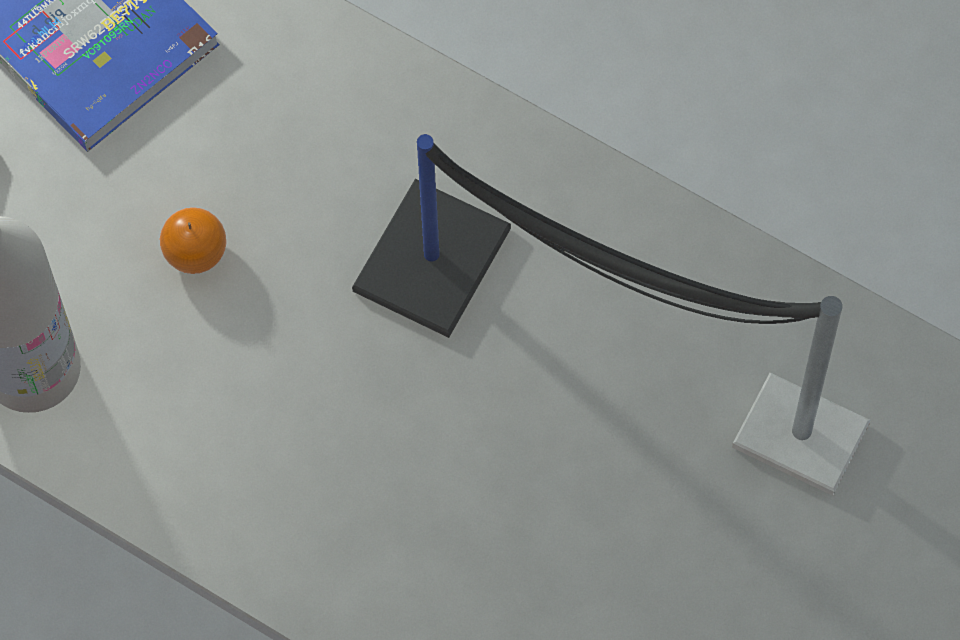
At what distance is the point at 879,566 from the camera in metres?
2.819

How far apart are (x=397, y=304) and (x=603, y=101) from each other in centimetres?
85.5

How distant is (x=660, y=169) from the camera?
366.2 cm

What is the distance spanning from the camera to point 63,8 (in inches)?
118.52

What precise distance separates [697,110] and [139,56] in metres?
0.898

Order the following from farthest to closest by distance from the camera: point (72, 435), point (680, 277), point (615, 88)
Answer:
1. point (615, 88)
2. point (72, 435)
3. point (680, 277)

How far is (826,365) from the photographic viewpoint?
8.822 feet

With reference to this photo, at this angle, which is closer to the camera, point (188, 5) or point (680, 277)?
point (680, 277)

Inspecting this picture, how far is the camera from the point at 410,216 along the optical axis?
293.5 cm

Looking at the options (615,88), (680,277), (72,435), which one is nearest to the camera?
(680,277)

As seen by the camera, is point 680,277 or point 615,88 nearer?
point 680,277

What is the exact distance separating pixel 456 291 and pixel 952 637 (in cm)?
53.6

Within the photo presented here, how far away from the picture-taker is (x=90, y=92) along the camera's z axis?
117.20 inches

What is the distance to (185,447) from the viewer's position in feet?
9.409

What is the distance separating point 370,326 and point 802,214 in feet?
2.860

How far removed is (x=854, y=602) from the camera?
2807 millimetres

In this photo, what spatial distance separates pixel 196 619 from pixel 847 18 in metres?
1.026

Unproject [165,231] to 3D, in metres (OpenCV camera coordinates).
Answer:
(-0.282, -0.079, 2.898)

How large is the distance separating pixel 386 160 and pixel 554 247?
0.891 ft

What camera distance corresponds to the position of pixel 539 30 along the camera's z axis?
373.1cm

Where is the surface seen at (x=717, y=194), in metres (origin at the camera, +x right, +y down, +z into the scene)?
(0.268, -0.142, 3.649)

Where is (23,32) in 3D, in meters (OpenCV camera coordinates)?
(-0.424, -0.267, 3.001)

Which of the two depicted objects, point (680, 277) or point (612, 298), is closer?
point (680, 277)
